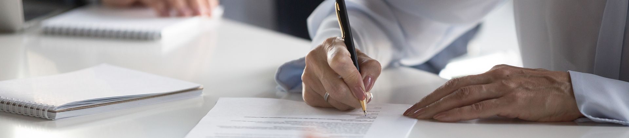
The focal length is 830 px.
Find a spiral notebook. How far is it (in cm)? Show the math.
Position in the image: (119, 23)
Edge pixels: (41, 22), (200, 24)
Apparent size = √((200 - 41)² + (24 - 22)²) = 159 px
True size ≈ 22.0 cm
Depth = focal length · true size / apparent size = 830 · 22.0 / 159 = 114.8 cm
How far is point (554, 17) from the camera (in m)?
0.821
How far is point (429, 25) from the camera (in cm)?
97.8
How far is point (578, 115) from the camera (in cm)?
69.3
